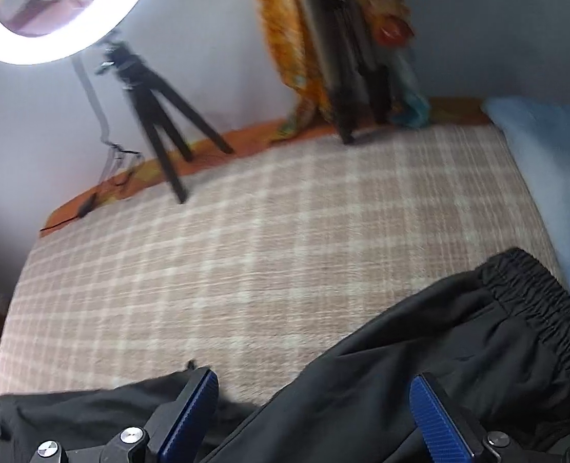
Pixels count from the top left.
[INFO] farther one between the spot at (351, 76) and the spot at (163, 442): the spot at (351, 76)
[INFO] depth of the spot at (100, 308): 13.1 inches
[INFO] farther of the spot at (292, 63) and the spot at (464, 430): the spot at (292, 63)
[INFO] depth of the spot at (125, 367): 10.7 inches
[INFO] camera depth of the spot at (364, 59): 11.1 inches
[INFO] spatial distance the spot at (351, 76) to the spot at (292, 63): 2.6 inches
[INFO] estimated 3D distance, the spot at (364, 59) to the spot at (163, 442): 13.2 inches
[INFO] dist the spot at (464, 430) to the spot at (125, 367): 12.2 inches
